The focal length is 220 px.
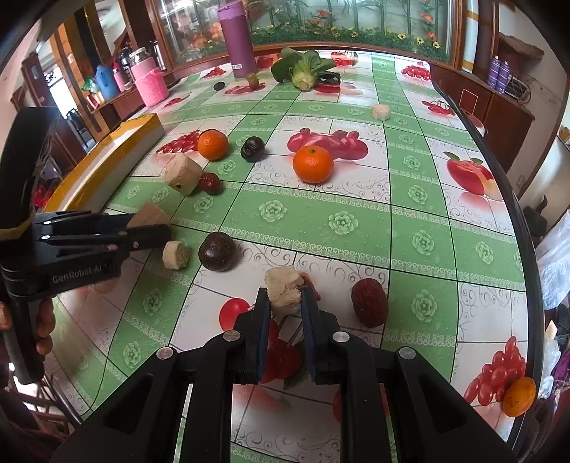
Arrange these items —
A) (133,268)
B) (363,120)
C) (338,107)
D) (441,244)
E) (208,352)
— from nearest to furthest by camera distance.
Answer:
(208,352) < (441,244) < (133,268) < (363,120) < (338,107)

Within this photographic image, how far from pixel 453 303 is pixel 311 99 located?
0.329m

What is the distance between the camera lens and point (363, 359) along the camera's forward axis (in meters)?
0.061

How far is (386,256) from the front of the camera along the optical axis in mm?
142

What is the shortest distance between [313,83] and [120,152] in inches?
12.83

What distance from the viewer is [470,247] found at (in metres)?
0.133

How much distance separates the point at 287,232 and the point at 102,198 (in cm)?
25.2

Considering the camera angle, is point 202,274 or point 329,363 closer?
point 329,363

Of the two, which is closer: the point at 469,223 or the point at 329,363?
the point at 329,363

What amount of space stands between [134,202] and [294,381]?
0.808ft

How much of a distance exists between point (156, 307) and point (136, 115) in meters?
0.581

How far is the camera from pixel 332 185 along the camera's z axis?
185 millimetres

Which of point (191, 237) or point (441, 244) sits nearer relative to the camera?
point (441, 244)

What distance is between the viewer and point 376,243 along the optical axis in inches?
5.86

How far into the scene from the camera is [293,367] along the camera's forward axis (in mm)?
112

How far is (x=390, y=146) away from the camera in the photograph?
0.685ft

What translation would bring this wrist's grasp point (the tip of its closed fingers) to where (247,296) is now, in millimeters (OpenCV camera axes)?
(-25, 2, 10)

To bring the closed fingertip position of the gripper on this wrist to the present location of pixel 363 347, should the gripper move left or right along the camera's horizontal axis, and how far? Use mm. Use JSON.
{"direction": "right", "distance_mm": 27}

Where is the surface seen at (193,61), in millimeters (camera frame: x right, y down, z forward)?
(-586, -1148, 994)

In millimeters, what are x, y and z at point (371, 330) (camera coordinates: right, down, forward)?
(54, 56, 117)

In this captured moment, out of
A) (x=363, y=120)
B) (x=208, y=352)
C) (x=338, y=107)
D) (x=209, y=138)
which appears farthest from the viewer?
(x=338, y=107)

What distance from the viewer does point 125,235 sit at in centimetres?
12.1

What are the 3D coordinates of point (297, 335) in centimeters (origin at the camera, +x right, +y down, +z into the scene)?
(0.9, 5.9, 12.2)

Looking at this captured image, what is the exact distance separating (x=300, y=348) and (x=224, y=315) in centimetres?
5.3

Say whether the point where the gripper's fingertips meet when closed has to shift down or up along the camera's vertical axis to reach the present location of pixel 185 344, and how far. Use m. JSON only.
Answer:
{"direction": "down", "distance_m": 0.036}

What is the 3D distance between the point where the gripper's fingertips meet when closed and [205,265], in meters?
0.059

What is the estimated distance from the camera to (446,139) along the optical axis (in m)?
0.214
